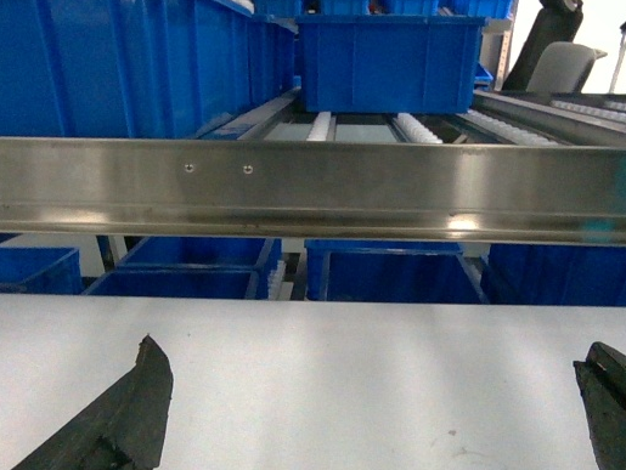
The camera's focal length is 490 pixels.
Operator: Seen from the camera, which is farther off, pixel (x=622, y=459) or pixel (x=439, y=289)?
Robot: Pixel (x=439, y=289).
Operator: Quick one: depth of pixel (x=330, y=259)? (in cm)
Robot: 118.5 centimetres.
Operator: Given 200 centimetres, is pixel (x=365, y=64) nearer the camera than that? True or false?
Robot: True.
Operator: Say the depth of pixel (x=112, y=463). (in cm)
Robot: 7.6 centimetres.
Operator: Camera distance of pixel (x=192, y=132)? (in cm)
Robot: 56.8 centimetres.
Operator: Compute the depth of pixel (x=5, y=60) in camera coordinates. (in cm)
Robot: 46.5 centimetres.
